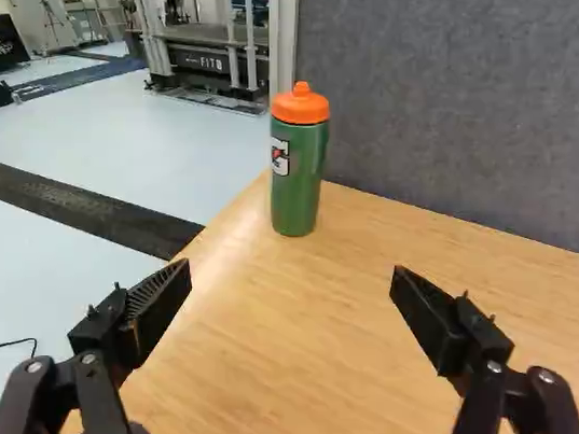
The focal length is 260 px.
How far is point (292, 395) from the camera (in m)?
0.258
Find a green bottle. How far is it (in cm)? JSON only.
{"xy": [299, 172], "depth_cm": 33.7}
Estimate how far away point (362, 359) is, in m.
0.286
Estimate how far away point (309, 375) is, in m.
0.272
